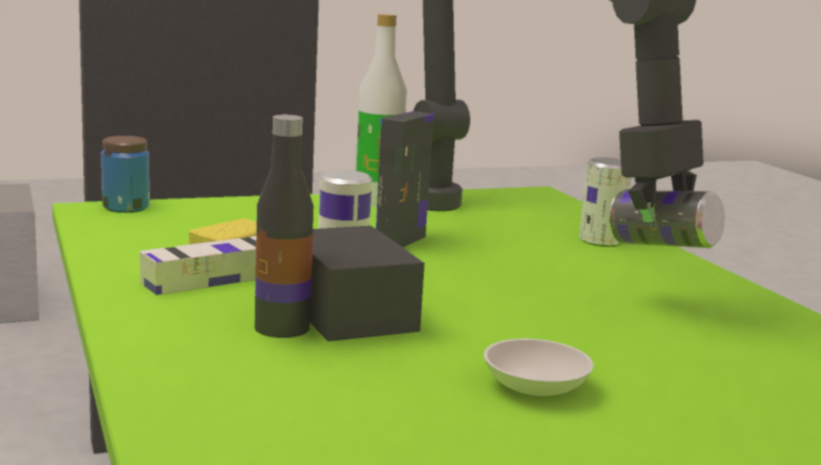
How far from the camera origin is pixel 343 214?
129.9 cm

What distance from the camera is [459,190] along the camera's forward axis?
1671mm

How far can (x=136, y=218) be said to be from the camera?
1.518 metres

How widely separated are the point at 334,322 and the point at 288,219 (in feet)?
0.395

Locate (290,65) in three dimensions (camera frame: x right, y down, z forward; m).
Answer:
(-0.301, -0.420, 2.607)

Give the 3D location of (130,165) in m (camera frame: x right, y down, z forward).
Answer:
(-0.411, -0.099, 1.518)

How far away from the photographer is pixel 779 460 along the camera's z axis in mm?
894

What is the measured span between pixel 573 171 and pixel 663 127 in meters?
5.436

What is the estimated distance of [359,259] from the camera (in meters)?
1.116

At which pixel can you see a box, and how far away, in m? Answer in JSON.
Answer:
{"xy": [404, 176], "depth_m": 1.415}

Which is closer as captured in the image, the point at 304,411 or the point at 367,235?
the point at 304,411

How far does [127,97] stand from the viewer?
2.480m

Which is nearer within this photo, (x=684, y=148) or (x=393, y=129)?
(x=684, y=148)

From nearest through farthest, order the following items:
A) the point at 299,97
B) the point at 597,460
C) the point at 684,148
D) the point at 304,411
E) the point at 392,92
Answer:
the point at 597,460
the point at 304,411
the point at 684,148
the point at 392,92
the point at 299,97

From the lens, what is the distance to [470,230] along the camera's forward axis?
5.132 feet

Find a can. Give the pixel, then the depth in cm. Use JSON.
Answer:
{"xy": [671, 221], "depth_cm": 119.2}

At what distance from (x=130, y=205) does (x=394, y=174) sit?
41.4 centimetres

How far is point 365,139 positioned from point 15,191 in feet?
8.089

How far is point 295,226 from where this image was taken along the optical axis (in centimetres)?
106.9
